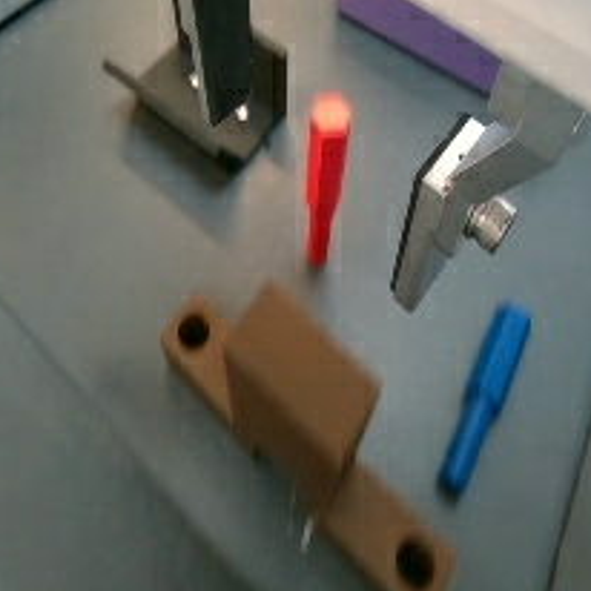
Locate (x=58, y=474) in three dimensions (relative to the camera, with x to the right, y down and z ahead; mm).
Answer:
(-118, 67, 223)

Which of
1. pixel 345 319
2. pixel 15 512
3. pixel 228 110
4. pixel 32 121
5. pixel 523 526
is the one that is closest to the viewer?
pixel 228 110

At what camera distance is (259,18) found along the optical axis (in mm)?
430

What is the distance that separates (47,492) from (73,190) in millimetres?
191

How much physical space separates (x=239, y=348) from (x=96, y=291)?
0.170 metres

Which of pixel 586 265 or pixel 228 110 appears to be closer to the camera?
pixel 228 110

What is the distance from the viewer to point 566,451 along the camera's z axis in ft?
0.906

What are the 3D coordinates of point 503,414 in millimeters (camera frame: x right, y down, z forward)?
(130, 56, 284)

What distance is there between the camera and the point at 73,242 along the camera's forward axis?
32.1 centimetres

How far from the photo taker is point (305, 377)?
7.07 inches

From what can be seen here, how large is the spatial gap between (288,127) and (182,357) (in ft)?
0.612

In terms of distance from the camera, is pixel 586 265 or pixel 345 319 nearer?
pixel 345 319

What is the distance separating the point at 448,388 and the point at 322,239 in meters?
0.108

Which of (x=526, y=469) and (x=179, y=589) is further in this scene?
(x=526, y=469)

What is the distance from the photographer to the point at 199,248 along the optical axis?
324mm

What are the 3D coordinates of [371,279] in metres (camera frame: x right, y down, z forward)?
(0.054, -0.009, 0.318)

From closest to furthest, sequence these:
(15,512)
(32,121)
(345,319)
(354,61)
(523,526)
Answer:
1. (15,512)
2. (523,526)
3. (345,319)
4. (32,121)
5. (354,61)

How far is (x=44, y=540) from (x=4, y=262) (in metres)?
0.181

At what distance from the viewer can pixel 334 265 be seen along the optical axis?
0.322 metres

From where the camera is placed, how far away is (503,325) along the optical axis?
285 millimetres

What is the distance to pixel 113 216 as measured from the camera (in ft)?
1.090

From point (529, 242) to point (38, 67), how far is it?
1.417ft

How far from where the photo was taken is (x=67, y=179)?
1.131 feet
